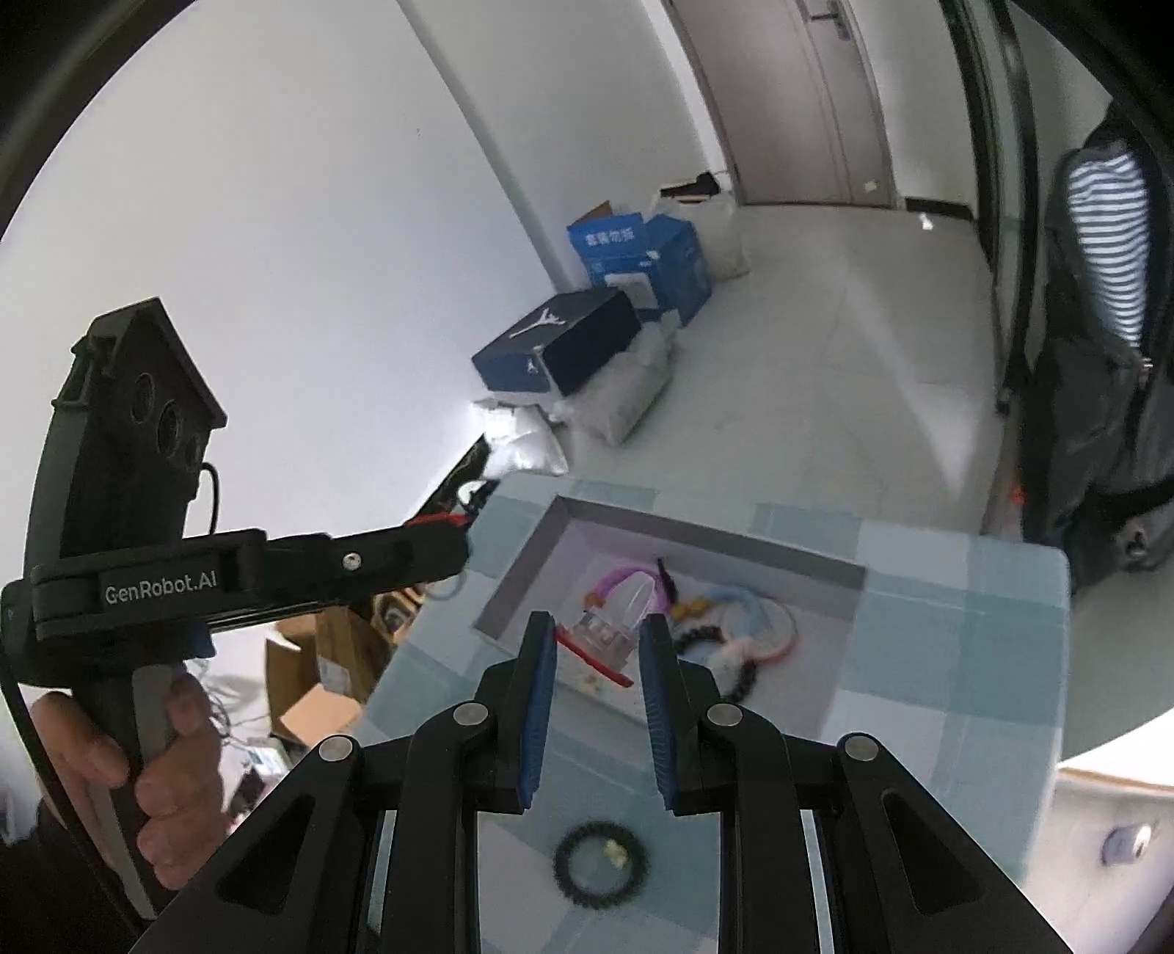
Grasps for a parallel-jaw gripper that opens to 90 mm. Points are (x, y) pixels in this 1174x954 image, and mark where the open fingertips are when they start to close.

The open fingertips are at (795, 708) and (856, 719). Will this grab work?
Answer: Yes

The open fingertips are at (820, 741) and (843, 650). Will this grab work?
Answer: No

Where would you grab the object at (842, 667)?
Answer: [[790, 680], [875, 709]]

